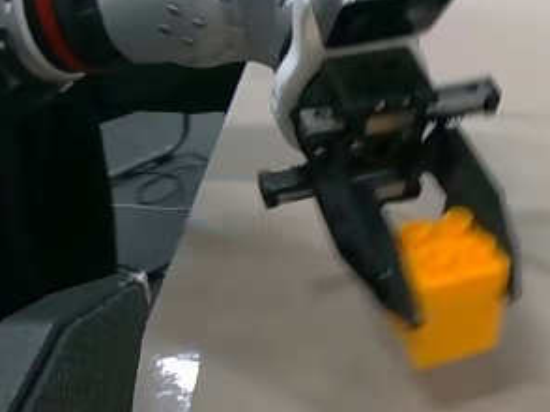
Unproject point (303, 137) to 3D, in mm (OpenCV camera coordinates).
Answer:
(11, -26, 279)

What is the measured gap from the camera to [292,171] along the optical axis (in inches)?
11.89

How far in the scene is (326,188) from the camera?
0.278 m

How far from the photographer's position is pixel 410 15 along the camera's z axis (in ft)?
0.803

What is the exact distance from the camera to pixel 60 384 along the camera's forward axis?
0.073 metres

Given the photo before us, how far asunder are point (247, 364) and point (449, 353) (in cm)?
8.1

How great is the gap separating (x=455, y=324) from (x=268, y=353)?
0.081 metres

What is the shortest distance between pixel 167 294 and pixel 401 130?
0.427ft

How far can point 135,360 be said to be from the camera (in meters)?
0.095

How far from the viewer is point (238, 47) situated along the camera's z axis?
0.324 m

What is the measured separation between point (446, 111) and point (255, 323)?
0.118 metres

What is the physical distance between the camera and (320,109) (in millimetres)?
273

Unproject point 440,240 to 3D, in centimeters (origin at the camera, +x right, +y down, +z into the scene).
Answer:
(5.9, 1.2, 25.9)

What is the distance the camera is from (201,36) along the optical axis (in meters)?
0.319

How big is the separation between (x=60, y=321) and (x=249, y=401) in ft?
0.686

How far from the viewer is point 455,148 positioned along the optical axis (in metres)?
0.293

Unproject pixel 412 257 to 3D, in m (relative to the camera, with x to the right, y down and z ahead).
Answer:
(0.048, 0.018, 0.253)
